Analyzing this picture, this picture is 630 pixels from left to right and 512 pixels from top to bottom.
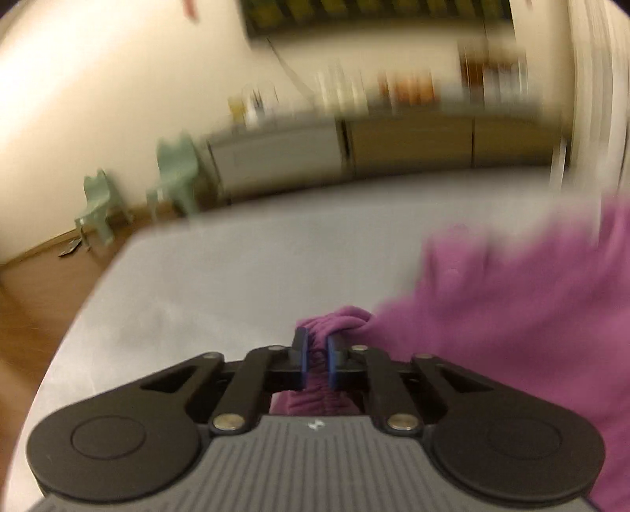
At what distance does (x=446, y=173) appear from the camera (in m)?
1.20

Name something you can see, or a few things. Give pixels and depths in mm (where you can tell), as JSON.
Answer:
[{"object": "purple garment", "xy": [512, 315]}, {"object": "grey table", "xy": [236, 275], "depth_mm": 355}, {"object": "wood floor", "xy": [39, 307]}]

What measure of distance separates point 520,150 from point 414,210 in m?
1.15

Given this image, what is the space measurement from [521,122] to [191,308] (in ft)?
4.74

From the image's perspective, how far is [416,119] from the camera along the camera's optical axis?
106.7 centimetres

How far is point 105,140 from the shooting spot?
1449mm

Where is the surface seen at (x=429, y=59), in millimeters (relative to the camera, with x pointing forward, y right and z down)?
(1140, 565, -1064)

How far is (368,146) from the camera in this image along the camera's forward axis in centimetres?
116.4

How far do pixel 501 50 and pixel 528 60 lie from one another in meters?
0.20

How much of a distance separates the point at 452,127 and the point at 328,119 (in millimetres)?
533

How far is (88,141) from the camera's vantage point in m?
1.45

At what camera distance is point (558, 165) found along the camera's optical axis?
1076 mm

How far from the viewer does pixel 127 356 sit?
27.4 cm

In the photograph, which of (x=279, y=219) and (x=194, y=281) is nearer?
(x=194, y=281)

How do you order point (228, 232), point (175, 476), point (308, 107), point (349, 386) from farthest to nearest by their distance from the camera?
point (308, 107) → point (228, 232) → point (349, 386) → point (175, 476)

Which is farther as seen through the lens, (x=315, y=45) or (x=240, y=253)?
(x=315, y=45)

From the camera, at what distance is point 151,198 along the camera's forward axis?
4.563 ft

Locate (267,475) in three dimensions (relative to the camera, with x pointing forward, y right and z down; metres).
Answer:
(0.046, -0.010, 0.040)
